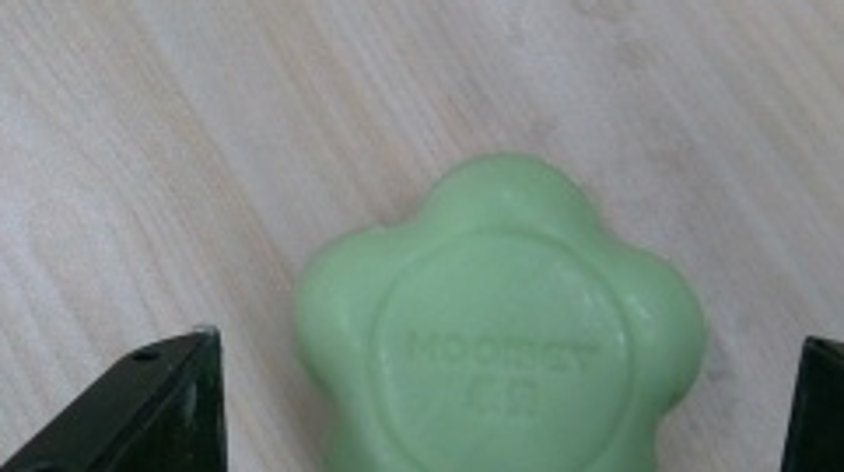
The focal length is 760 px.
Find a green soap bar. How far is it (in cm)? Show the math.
Location: (499, 333)
Edges: (300, 347), (699, 366)
Size in the image = √((699 − 300)² + (366 − 347)²) = 399 px
Physical size ≈ 6.1 cm
Distance = focal length × physical size / size in the image = 760 × 6.1 / 399 = 11.6 cm
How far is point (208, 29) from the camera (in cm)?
14.9
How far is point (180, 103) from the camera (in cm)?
14.8
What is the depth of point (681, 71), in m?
0.152
